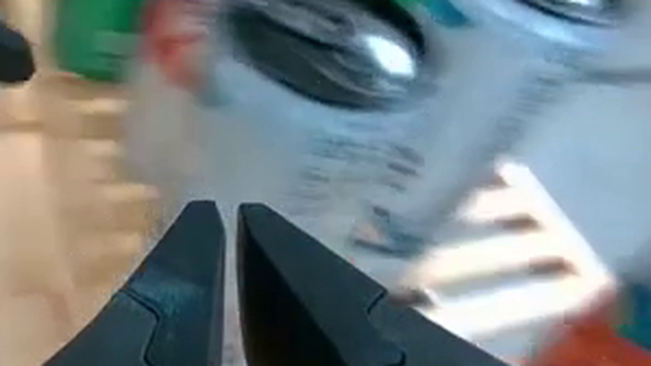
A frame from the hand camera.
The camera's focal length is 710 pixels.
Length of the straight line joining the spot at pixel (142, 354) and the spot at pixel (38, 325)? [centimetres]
About 40.6 cm, straight-line.

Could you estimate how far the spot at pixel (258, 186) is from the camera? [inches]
Maybe 7.5 in.

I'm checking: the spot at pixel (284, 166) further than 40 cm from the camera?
Nope.

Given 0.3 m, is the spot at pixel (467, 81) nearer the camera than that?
Yep.

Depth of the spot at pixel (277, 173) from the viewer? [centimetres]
It's roughly 18.4 cm from the lens.

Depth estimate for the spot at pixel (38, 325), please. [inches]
Close to 16.8 in.

